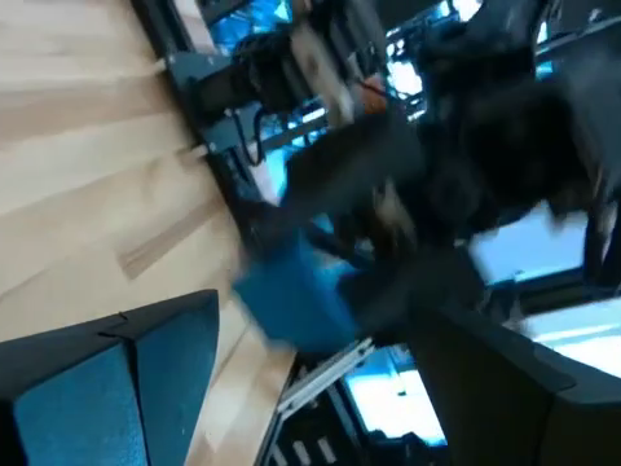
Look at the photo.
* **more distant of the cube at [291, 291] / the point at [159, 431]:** cube at [291, 291]
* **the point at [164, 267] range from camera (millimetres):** 391
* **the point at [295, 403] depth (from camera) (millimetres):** 524
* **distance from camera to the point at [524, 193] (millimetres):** 178
